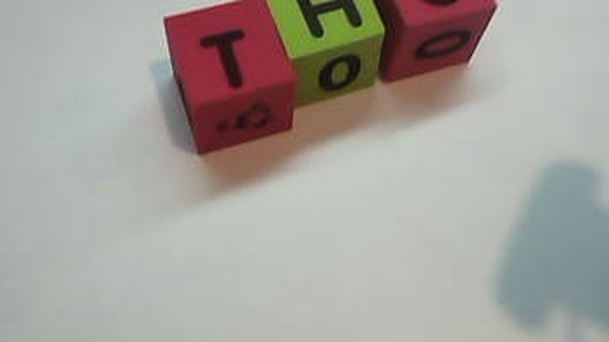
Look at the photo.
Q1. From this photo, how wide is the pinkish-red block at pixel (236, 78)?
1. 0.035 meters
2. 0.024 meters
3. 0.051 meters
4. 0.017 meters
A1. 3

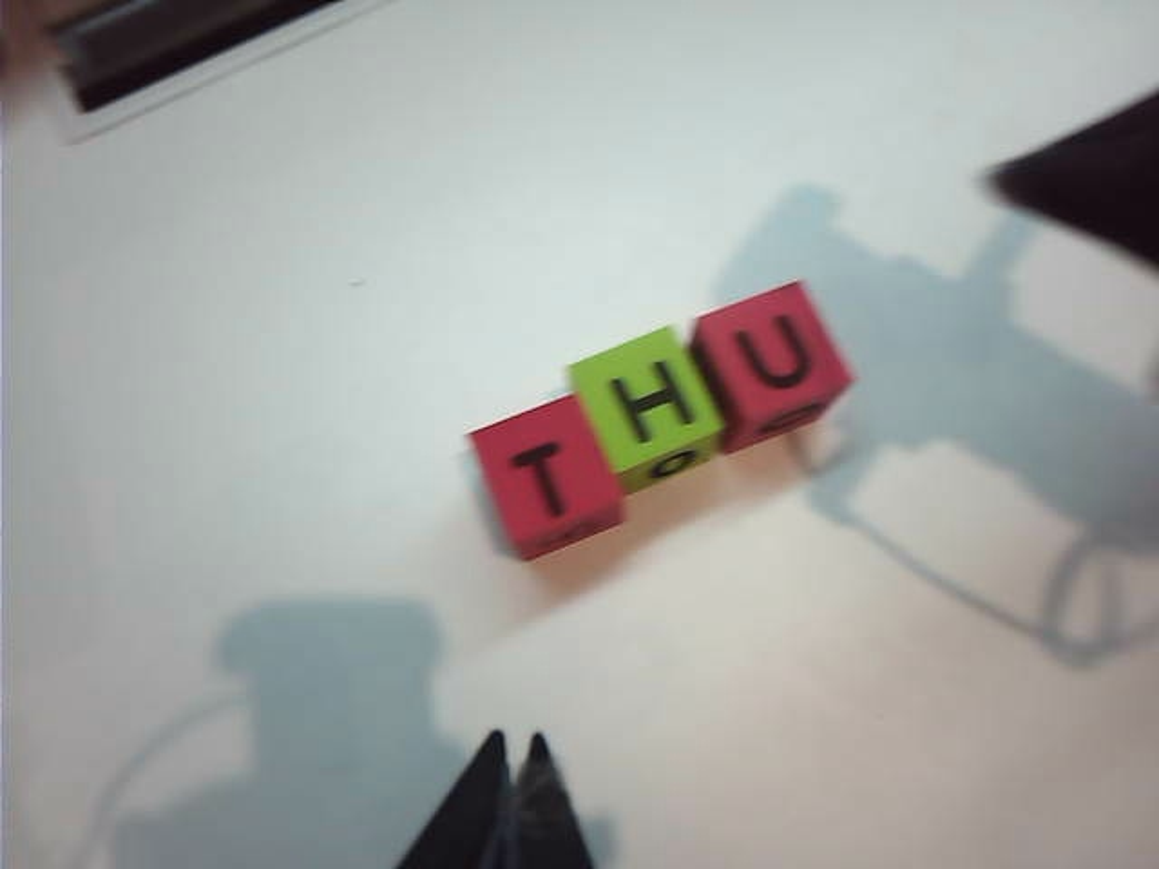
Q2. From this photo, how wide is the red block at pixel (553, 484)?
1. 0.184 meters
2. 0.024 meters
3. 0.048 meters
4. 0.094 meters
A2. 3

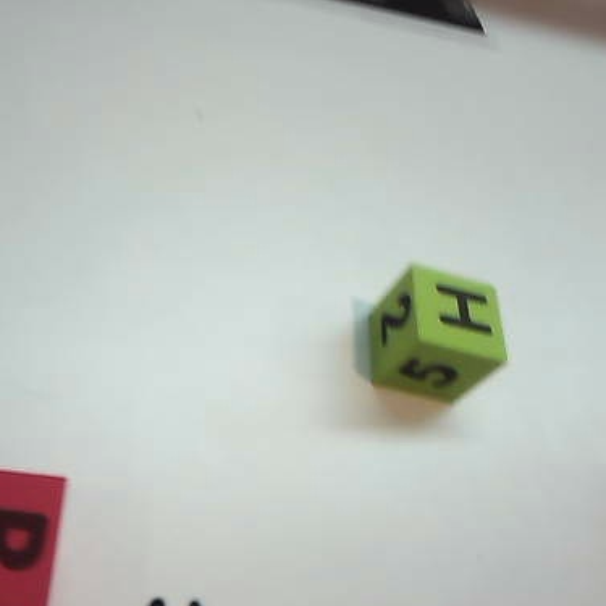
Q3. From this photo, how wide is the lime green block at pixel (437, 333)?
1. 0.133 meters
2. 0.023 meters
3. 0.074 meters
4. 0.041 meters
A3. 3

